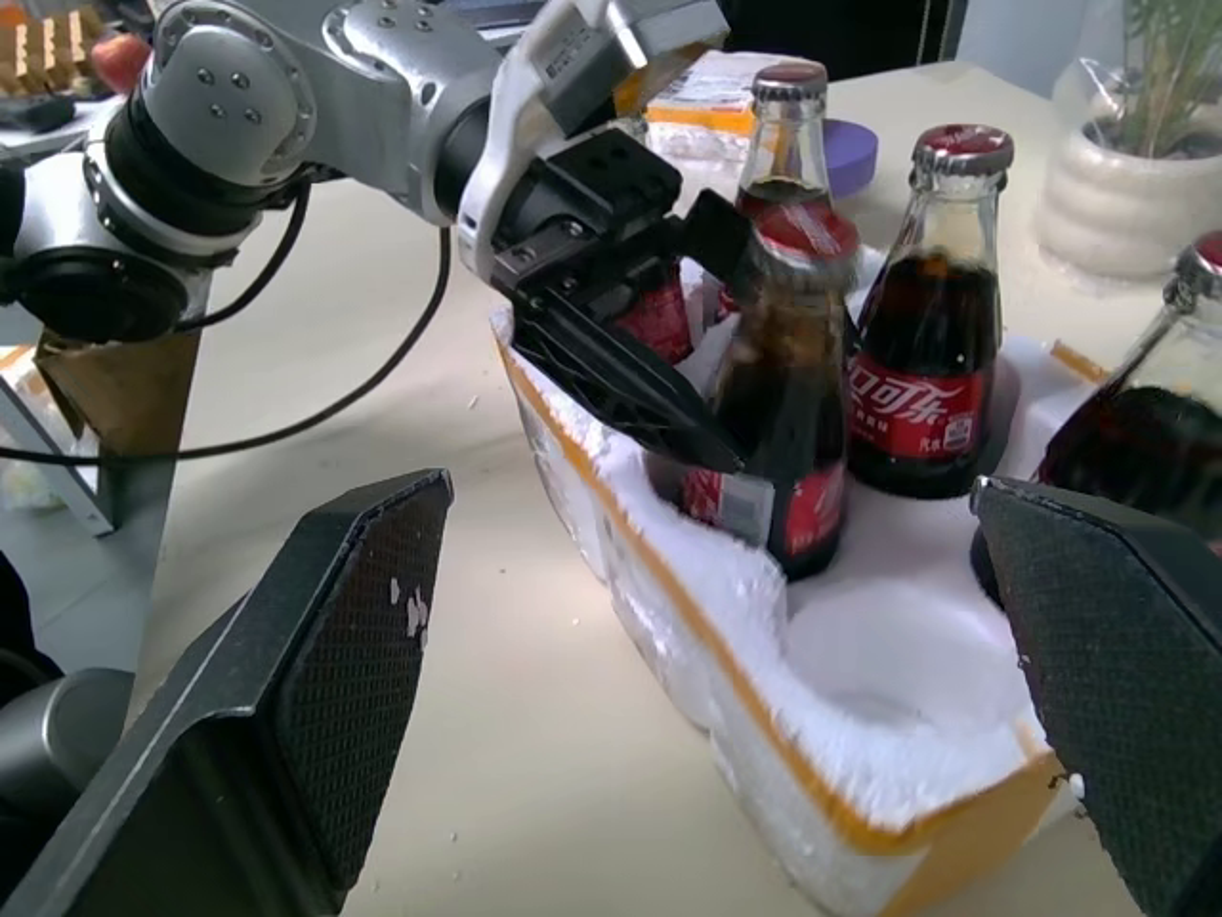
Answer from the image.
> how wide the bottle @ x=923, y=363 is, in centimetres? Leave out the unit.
4.3
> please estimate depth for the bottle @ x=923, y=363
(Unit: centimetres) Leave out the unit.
25.0
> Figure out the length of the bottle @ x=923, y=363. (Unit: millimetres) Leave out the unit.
128
